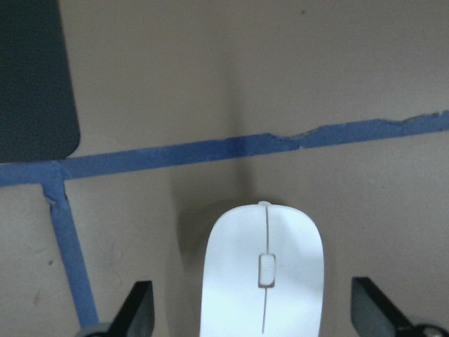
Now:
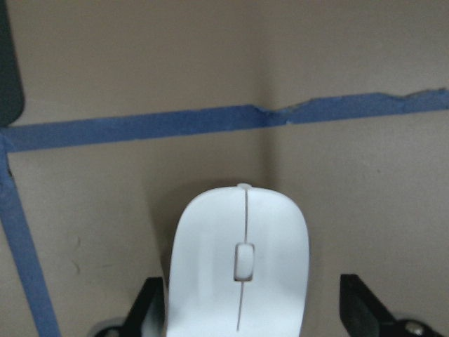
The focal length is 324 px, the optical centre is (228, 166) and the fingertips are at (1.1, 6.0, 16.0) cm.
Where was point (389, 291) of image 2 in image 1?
[400, 296]
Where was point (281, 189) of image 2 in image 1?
[297, 205]
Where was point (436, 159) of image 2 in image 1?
[435, 175]
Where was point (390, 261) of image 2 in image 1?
[398, 268]
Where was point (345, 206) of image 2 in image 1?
[354, 219]
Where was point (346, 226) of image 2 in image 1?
[356, 237]
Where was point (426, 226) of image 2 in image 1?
[430, 236]
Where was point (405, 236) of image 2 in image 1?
[410, 245]
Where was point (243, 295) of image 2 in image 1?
[266, 300]
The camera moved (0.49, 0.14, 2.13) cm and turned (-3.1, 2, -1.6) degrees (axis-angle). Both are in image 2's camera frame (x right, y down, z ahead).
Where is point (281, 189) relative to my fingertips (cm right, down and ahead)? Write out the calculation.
Match in image 1: (297, 205)
Lens distortion: small
With the camera's turn undone = (297, 205) rotated by (3.1, -2, 1.6) degrees = (284, 189)
Disparity in x = 284 − 281 = 3 px, too small to triangulate
Depth by eye ≈ 14.2 cm
Right of the camera = (x − centre x) × depth ÷ focal length = (281 − 228) × 14.2 ÷ 324 = 2.3 cm
Down from the camera = (y − centre y) × depth ÷ focal length = (189 − 166) × 14.2 ÷ 324 = 1.0 cm
From the fingertips = (right, down, depth) − fingertips = (2.3, 1.0, 14.2) − (1.1, 6.0, 16.0) = (1.2, -5.0, -1.8) cm
Would the fingertips close on that exact spot? no
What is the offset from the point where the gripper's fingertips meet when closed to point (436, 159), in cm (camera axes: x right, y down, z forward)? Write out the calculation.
Match in image 1: (435, 175)
Lens distortion: small
With the camera's turn undone = (435, 175) rotated by (3.1, -2, 1.6) degrees = (419, 163)
Disparity in x = 419 − 436 = -17 px
Pixels from centre = 419 − 228 = 191 px
Depth = (focal length × move right − pixels from centre × move ahead) ÷ disparity = (324 × 0.49 − 191 × 2.13) ÷ (-17) = (158.76 − 406.83) ÷ (-17) = -248.07 ÷ (-17) = 14.6 cm
Right of the camera = (x − centre x) × depth ÷ focal length = (436 − 228) × 14.6 ÷ 324 = 9.4 cm
Down from the camera = (y − centre y) × depth ÷ focal length = (159 − 166) × 14.6 ÷ 324 = -0.3 cm
From the fingertips = (right, down, depth) − fingertips = (9.4, -0.3, 14.6) − (1.1, 6.0, 16.0) = (8.3, -6.3, -1.4) cm
Would the fingertips close on that exact spot? no
